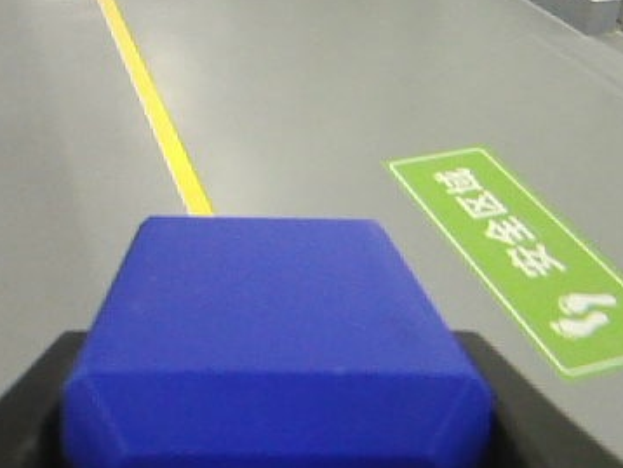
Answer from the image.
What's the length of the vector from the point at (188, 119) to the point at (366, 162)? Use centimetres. 49.3 cm.
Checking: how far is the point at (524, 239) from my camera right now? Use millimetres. 1826 mm.
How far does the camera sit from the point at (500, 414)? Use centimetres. 9.8 cm.
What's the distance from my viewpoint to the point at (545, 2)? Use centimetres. 291.8 cm.
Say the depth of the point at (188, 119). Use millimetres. 2214 mm.
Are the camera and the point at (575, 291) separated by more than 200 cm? No.
